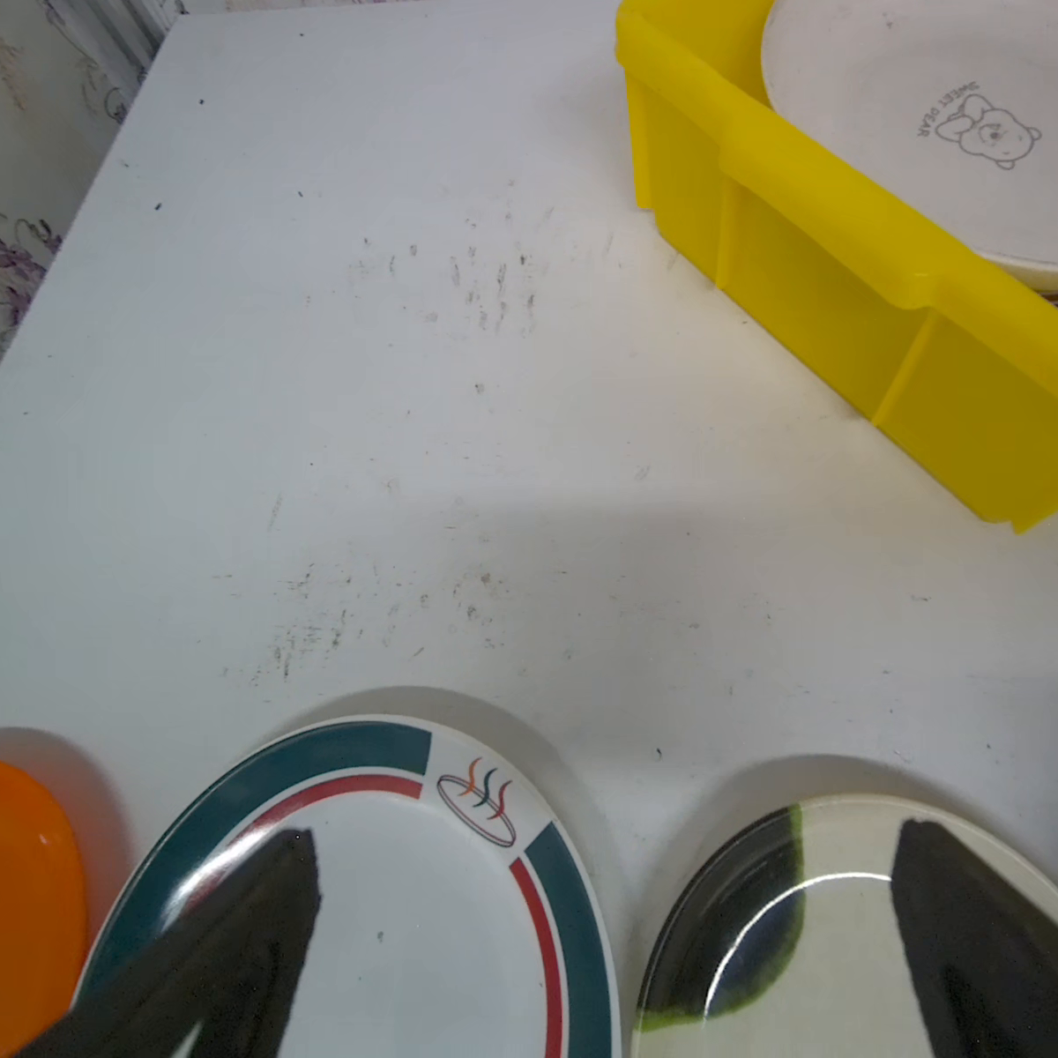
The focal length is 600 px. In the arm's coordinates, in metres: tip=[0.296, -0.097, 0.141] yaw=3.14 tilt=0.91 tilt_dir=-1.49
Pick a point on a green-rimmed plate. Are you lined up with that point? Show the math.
Green-rimmed plate: at (458, 949)
Spot straight below the gripper: (644, 839)
Gap right in the image ≈ -0.065 m
Gap up in the image ≈ -0.032 m
Image right, in the arm's axes = (cos(yaw), sin(yaw)) = (cos(3.14), sin(3.14)) = (-1.000, 0.002)
Image up, in the arm's axes = (-sin(yaw), cos(yaw)) = (-0.002, -1.000)
Move = gap right × image right + gap up × image up = -0.065 × (-1.000, 0.002) + (-0.032) × (-0.002, -1.000) = (0.065, 0.032) m
Target = tip + move = (0.296, -0.097) + (0.065, 0.032) = (0.361, -0.065) m
Distance to move = √(0.065² + 0.032²) = 0.072 m
Lined up (within 0.02 m)? 0.072 ≥ 0.02, so no
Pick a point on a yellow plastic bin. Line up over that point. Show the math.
Yellow plastic bin: at (1022, 409)
Spot straight below the gripper: (644, 839)
Gap right in the image ≈ 0.127 m
Gap up in the image ≈ 0.113 m
Image right, in the arm's axes = (cos(yaw), sin(yaw)) = (cos(3.14), sin(3.14)) = (-1.000, 0.002)
Image up, in the arm's axes = (-sin(yaw), cos(yaw)) = (-0.002, -1.000)
Move = gap right × image right + gap up × image up = 0.127 × (-1.000, 0.002) + 0.113 × (-0.002, -1.000) = (-0.127, -0.113) m
Target = tip + move = (0.296, -0.097) + (-0.127, -0.113) = (0.169, -0.210) m
Distance to move = √((-0.127)² + (-0.113)²) = 0.170 m
Lined up before moving (within 0.02 m)? 0.170 ≥ 0.02, so no
